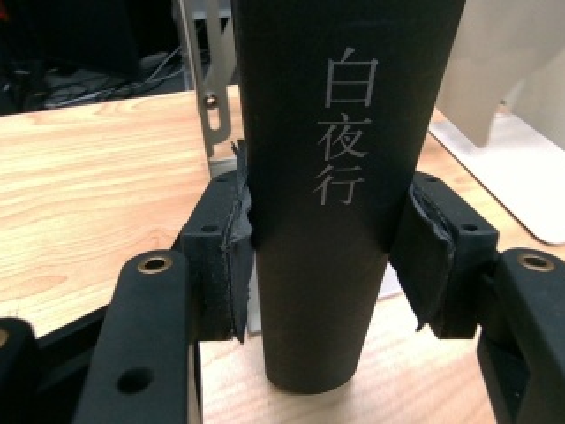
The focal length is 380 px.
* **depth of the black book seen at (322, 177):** 3.2 inches
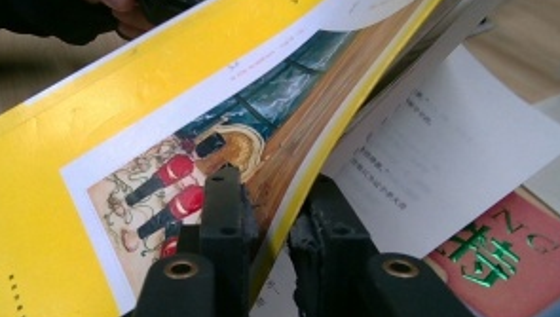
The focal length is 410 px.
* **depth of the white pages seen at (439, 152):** 7.3 inches
